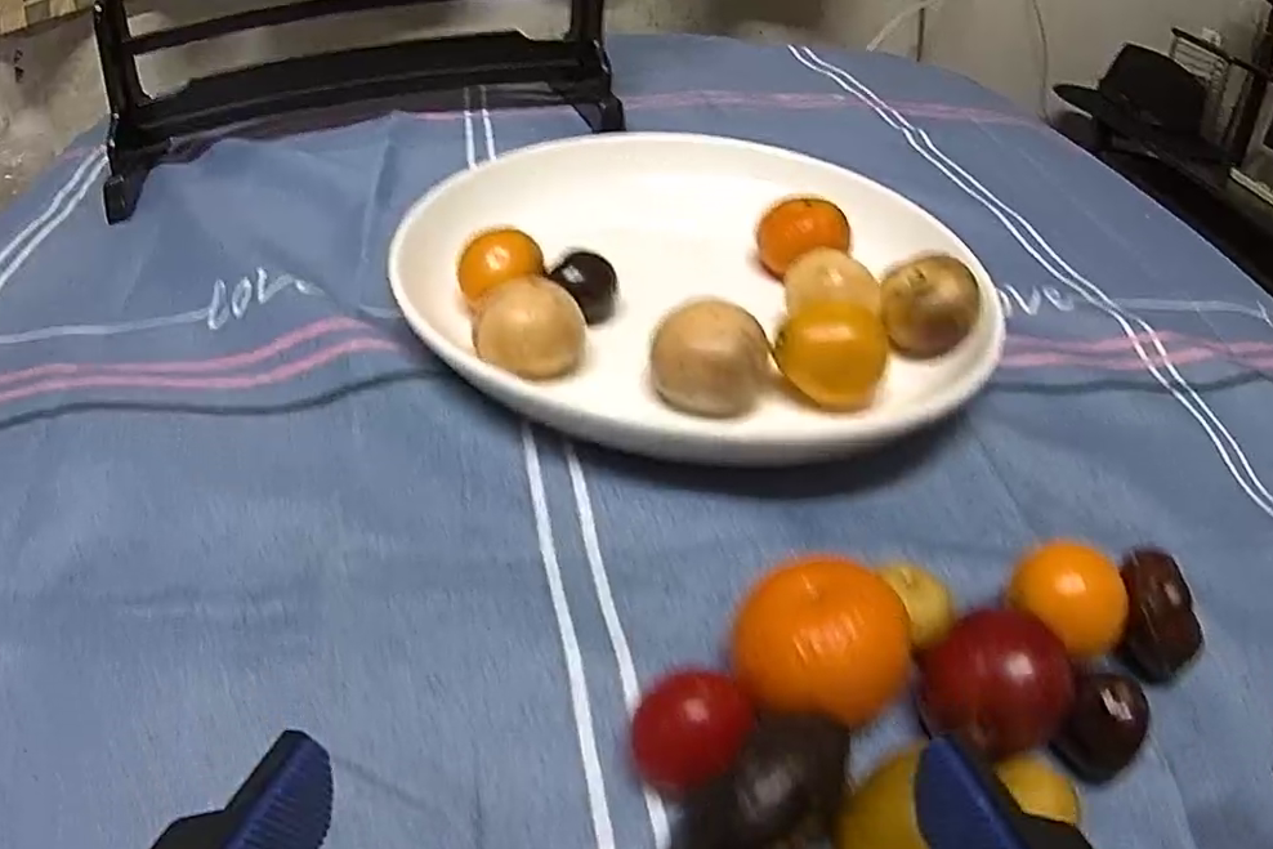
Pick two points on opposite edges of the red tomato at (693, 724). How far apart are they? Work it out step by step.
Physical size ≈ 2.9 cm
Edge pixels: (632, 755), (746, 698)
Size in the image = √((746 − 632)² + (755 − 698)²) = 127 px
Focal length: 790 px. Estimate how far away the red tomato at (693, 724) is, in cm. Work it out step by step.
Depth = focal length × physical size / size in the image = 790 × 2.9 / 127 = 18.0 cm
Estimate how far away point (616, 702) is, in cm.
20.2
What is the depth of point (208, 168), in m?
0.444
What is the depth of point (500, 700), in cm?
20.0
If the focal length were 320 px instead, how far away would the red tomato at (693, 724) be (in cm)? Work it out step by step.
Depth = focal length × physical size / size in the image = 320 × 2.9 / 127 = 7.3 cm
